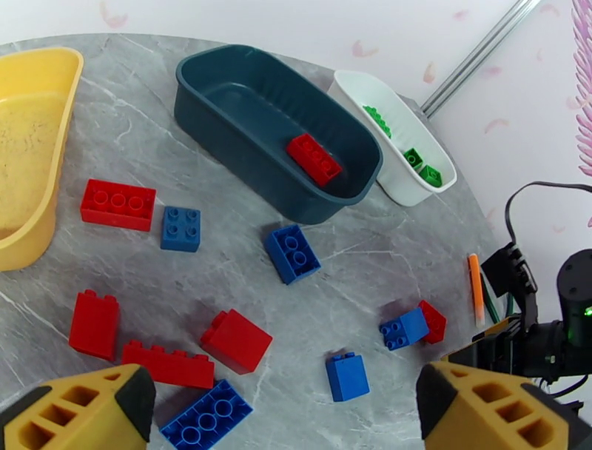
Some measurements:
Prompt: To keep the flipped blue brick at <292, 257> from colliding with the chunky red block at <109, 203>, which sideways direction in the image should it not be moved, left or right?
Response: left

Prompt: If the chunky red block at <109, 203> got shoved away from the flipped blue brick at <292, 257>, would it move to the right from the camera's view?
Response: no

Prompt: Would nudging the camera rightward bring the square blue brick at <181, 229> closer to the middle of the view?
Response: no

